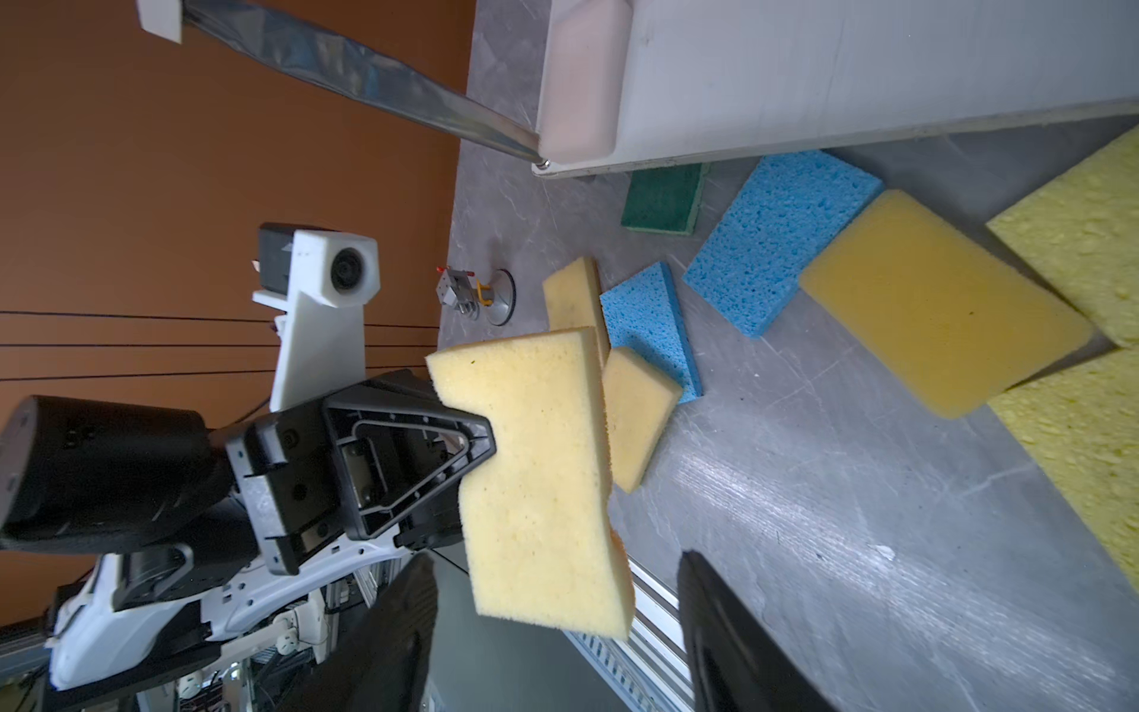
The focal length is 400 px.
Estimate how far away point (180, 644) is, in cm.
36.5
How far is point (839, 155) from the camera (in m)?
0.27
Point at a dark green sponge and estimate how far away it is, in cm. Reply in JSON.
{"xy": [662, 201], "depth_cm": 35.4}
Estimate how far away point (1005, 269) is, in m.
0.20
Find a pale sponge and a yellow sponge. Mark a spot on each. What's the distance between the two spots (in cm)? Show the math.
Pale sponge: pixel (547, 562), depth ≈ 16.3 cm
Yellow sponge: pixel (958, 324), depth ≈ 21.3 cm
Gap across the image ≈ 23.8 cm
Depth gap = 21.3 − 16.3 = 5.0 cm
Straight-line distance = √(gap across the image² + depth gap²) = √(23.8² + 5.0²) = 24.3 cm
